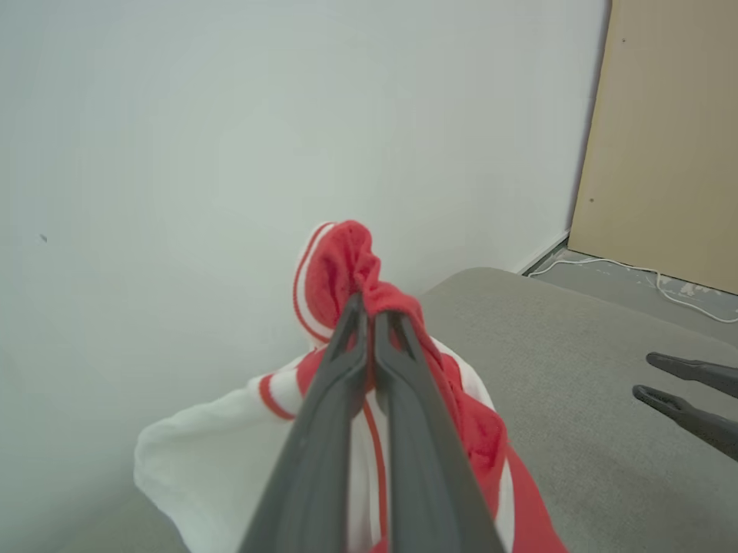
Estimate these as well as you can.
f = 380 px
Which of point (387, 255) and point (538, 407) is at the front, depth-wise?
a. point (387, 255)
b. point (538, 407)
b. point (538, 407)
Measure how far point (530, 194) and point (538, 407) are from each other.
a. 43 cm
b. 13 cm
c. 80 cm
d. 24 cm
c. 80 cm
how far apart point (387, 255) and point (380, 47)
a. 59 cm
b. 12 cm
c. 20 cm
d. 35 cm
d. 35 cm
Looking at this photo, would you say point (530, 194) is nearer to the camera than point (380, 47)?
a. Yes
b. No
b. No
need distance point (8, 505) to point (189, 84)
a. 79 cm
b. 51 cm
b. 51 cm
